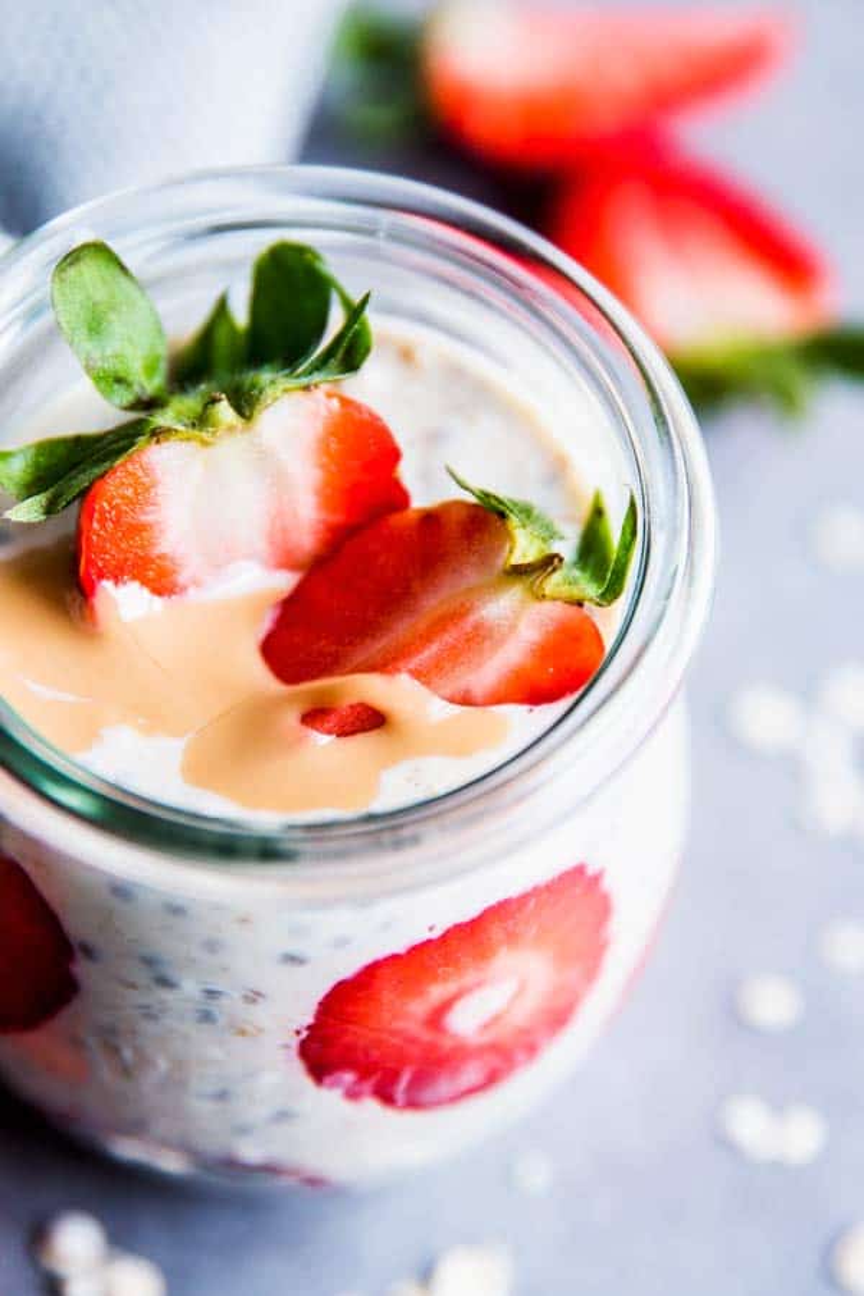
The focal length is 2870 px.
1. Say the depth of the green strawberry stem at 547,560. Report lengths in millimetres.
290 mm.
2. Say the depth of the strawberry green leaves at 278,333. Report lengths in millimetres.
311 mm.
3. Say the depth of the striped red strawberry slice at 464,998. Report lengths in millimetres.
298 mm.
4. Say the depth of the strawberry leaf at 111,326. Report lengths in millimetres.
299 mm.
